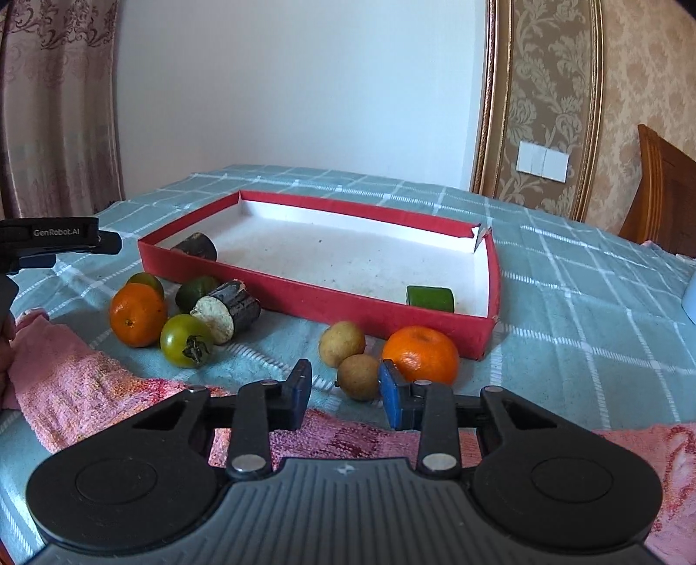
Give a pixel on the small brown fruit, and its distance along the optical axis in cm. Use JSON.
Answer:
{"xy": [358, 376], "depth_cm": 16.8}

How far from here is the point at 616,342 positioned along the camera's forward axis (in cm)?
22.2

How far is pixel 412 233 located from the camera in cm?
36.5

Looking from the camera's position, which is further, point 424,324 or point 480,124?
point 480,124

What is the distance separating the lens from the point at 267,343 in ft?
0.696

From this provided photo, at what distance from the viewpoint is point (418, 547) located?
0.035 meters

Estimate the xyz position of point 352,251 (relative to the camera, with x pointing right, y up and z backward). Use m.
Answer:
(0.008, 0.040, -0.335)

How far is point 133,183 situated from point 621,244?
1.471m

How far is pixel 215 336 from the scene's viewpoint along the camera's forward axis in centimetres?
19.9

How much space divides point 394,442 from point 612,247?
1.951 ft

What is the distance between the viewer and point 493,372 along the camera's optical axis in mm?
196

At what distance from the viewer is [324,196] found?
528mm

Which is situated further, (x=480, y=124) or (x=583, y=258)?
(x=480, y=124)

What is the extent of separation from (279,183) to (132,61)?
0.874 metres

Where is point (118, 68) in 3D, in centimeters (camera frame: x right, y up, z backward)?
(-81.5, 80.0, -75.3)

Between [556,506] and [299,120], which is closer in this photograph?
[556,506]

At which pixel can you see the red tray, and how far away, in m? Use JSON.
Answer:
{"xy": [330, 299], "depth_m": 0.215}

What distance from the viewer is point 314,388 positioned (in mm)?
180

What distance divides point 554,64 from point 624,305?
2.536 ft
